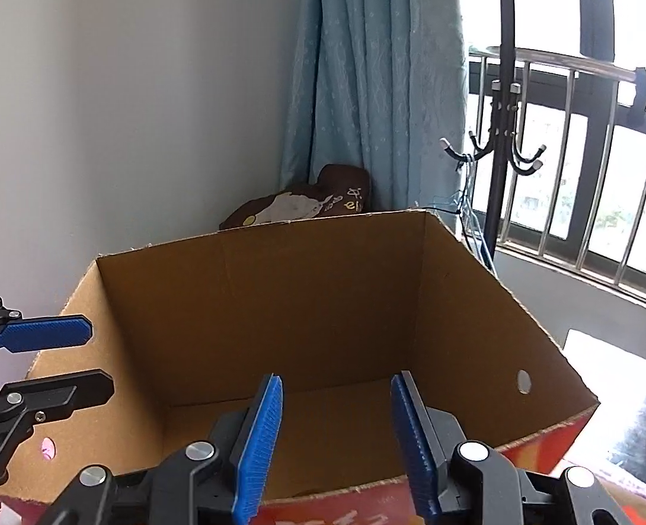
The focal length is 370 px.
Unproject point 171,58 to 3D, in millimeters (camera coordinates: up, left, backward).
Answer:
(561, 410, -821)

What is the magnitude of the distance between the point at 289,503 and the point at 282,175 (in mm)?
1205

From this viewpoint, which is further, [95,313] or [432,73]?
[432,73]

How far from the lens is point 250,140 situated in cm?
111.1

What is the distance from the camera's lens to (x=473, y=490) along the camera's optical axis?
0.06m

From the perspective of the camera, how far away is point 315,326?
35.8 centimetres

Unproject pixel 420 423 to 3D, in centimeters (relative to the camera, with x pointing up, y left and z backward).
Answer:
(-4.0, -2.4, -8.2)

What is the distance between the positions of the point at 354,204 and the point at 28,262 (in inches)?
32.96

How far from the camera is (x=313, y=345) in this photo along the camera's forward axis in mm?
369

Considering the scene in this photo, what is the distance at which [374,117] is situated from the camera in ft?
3.04

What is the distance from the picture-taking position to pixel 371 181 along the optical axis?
102.1 centimetres

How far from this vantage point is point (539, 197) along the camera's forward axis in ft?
3.00

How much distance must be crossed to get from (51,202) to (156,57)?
17.87 inches

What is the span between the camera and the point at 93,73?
0.68 m

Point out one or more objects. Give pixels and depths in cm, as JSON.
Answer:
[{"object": "box", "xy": [319, 314], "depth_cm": 35.1}, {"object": "coat rack", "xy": [503, 77], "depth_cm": 52.8}]

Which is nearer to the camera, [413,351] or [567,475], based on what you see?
[567,475]

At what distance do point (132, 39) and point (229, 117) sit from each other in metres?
0.40

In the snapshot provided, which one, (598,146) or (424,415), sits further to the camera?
(598,146)
